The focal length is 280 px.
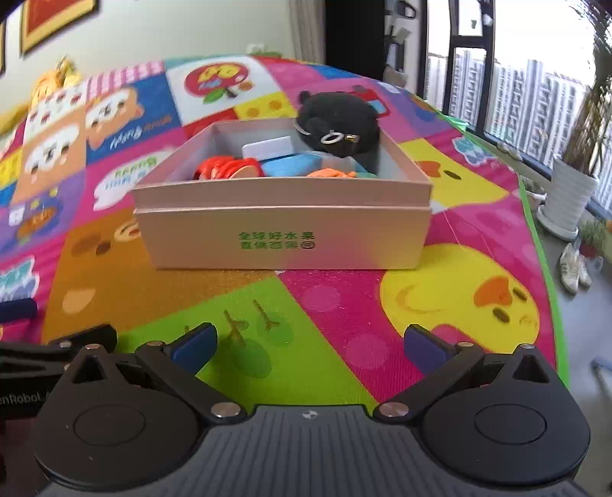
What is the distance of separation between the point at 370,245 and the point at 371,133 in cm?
13.5

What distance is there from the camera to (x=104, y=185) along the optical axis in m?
0.34

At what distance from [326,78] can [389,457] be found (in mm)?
630

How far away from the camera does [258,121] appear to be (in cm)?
31.0

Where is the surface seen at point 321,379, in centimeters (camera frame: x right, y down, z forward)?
(0.6, 6.0, 14.1)

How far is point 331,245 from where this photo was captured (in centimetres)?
19.6

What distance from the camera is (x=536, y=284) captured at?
19.8 centimetres

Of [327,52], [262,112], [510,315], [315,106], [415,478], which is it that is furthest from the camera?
[327,52]

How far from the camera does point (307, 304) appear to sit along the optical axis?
0.18 metres

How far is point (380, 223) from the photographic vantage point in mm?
185

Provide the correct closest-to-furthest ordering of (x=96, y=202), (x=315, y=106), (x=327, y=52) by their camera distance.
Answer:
1. (x=315, y=106)
2. (x=96, y=202)
3. (x=327, y=52)

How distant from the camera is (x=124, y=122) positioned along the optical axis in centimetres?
39.9

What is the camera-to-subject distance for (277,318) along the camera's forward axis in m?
0.17

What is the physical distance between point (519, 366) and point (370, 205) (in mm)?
132

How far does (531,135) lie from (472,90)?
770 millimetres

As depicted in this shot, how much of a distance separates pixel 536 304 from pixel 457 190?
20.3cm

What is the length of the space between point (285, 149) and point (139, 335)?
0.21 m

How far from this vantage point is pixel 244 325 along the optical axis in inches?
6.67

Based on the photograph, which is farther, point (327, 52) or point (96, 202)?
point (327, 52)

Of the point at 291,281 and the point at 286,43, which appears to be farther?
the point at 286,43

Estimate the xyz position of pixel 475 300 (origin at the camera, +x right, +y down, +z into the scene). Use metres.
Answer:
(0.123, 0.027, 0.187)

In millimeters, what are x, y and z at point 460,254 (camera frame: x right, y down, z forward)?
(133, -8, 230)

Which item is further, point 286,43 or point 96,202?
point 286,43
